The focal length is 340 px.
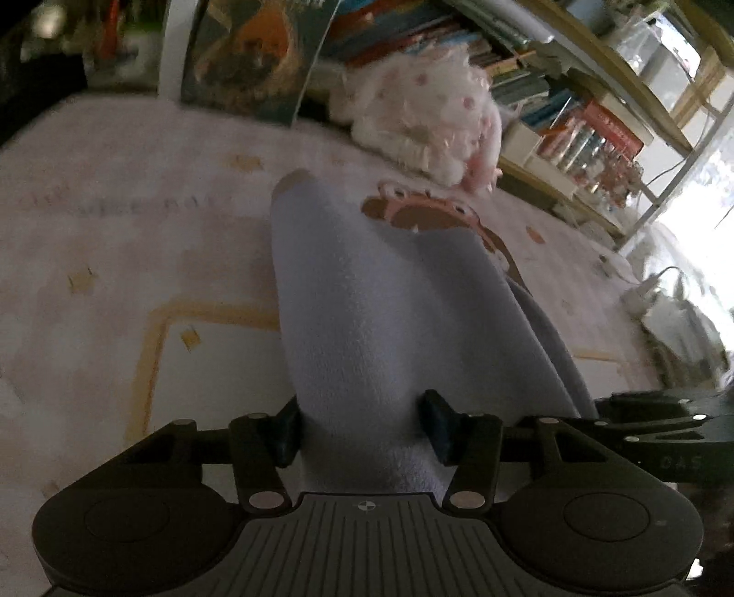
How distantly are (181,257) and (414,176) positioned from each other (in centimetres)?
30.8

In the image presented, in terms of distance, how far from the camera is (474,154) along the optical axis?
396mm

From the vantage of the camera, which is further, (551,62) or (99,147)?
(551,62)

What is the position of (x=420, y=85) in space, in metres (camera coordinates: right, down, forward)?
(0.063, -0.274, 0.338)

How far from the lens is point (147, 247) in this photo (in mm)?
210

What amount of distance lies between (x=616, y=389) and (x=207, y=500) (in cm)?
42.4

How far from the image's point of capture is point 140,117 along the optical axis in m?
0.301

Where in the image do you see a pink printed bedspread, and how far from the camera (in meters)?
[114, 221], 0.210 meters

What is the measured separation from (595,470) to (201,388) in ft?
0.603

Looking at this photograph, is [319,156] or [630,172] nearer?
[319,156]

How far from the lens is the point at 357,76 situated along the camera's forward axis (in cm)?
36.5

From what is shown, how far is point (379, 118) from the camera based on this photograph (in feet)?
1.226

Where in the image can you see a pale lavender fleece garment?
(367, 298)

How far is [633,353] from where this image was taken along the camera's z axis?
0.393m

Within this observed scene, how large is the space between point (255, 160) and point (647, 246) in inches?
41.07

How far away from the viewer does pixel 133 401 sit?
15.1 centimetres

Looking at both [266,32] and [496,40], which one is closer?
[266,32]

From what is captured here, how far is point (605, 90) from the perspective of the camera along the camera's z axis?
416mm

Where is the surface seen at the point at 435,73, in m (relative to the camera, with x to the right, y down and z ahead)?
(0.080, -0.286, 0.327)
